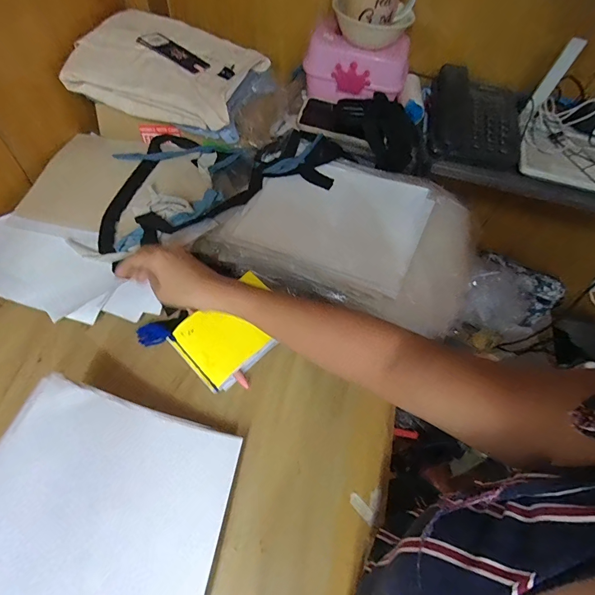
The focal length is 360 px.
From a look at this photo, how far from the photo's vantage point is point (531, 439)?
224 mm

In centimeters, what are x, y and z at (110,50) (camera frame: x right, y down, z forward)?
(-29.3, -38.6, 56.7)

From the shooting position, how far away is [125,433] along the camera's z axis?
0.352m

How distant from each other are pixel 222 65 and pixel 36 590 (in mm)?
692

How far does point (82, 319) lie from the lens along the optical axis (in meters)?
0.475

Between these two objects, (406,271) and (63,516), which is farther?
(406,271)

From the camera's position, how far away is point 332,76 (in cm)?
62.2

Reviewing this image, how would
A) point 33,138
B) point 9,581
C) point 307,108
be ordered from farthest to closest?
point 307,108
point 33,138
point 9,581

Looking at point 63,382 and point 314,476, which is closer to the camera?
point 63,382

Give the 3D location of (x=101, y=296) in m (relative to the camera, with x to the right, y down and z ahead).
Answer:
(-0.265, -0.001, 0.489)

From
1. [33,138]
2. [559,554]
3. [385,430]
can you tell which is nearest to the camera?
[559,554]

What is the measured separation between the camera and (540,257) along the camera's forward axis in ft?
3.167

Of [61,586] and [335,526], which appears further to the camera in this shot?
[335,526]

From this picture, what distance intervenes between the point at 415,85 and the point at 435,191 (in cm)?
25.0

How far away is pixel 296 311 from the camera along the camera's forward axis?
36.5cm

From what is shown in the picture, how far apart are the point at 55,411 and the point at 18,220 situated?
358mm

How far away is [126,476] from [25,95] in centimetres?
56.4

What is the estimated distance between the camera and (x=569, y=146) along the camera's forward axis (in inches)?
24.30

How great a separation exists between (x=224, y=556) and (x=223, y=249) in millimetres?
373

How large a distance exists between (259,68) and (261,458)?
25.30 inches

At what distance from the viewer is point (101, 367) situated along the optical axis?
45.8cm

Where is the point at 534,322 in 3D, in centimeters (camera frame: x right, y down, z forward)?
(65.6, 6.8, 100.3)

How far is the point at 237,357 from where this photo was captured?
18.36 inches
